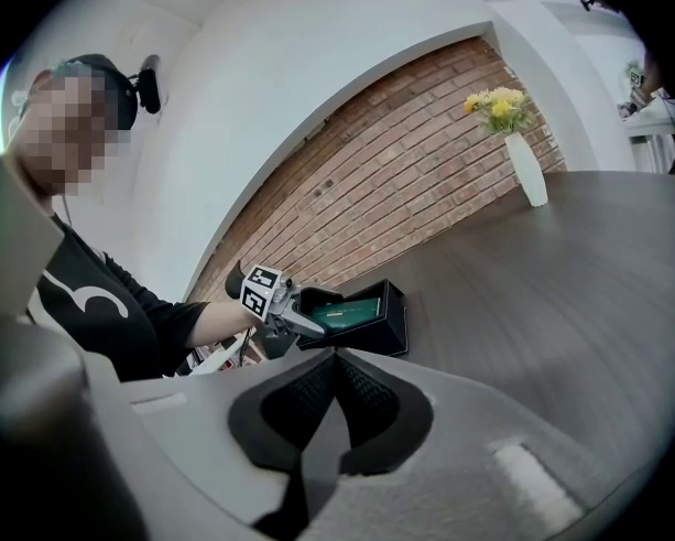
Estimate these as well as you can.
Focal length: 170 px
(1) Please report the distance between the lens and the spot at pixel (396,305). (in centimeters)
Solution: Roughly 31.4 cm.
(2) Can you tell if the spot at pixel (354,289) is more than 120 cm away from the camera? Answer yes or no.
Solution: No.
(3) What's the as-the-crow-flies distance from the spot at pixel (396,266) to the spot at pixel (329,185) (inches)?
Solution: Roughly 17.6 in.
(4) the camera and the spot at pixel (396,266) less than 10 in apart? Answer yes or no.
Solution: No.
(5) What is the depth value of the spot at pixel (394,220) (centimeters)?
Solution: Roughly 65.8 cm.
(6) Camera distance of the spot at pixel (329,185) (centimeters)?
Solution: Roughly 68.4 cm.
